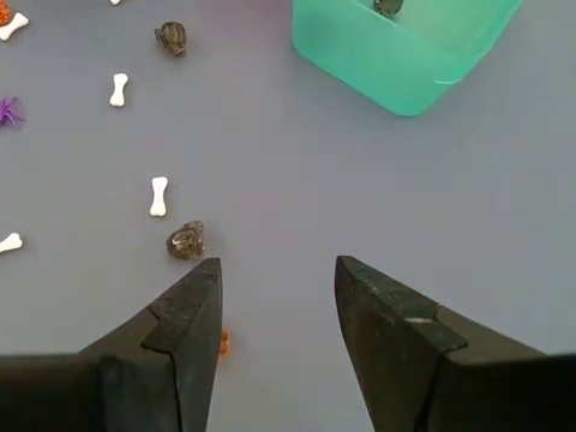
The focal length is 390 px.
Give the along-axis distance from the fingertip plane to the teal plastic bin near <400, 58>. Roughly is fine.
Answer:
148 mm.
Which one's closer to my fingers, the trinket near <186, 239> or the white bone near <10, 244>?
Answer:
The trinket.
how much to move the arm left or right and up or down so it lines up with the teal plastic bin near <400, 58>
Roughly is fine.
Answer:
Right 83 mm / up 63 mm.
